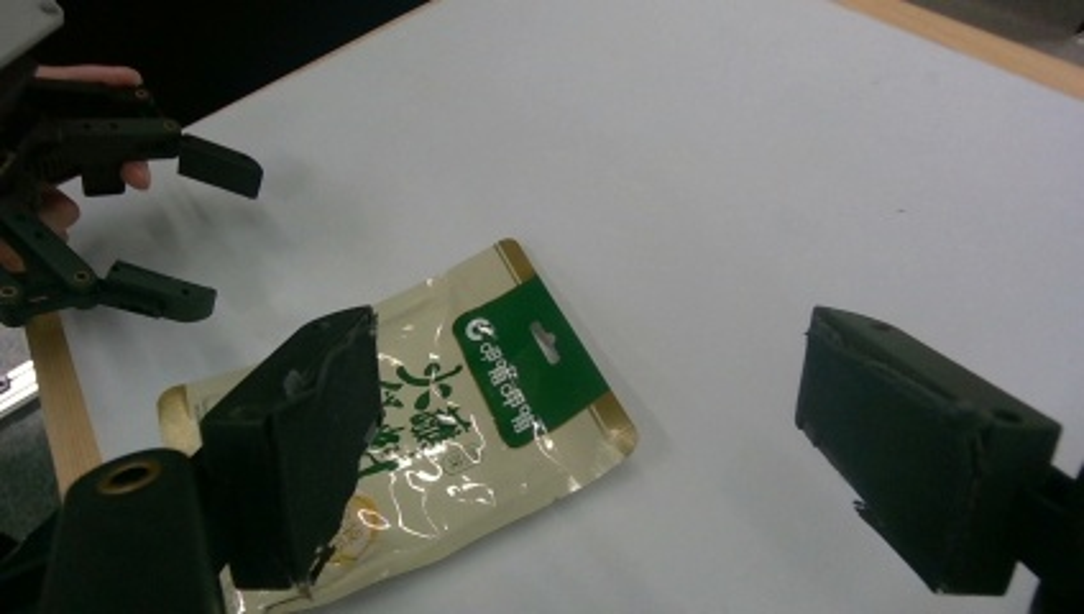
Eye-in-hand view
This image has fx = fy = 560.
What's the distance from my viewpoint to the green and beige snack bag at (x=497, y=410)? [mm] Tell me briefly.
Somewhere near 235 mm.
